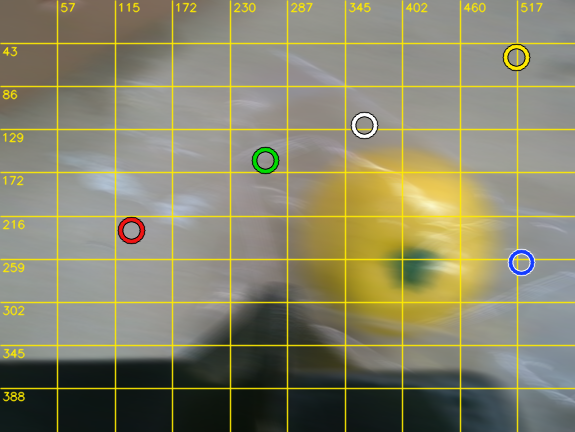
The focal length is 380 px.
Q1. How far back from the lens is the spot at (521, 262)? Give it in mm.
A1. 222

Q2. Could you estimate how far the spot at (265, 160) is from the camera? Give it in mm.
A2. 199

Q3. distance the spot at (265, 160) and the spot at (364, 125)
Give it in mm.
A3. 59

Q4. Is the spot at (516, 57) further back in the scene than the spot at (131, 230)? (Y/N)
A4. Y

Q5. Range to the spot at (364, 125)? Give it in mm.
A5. 210

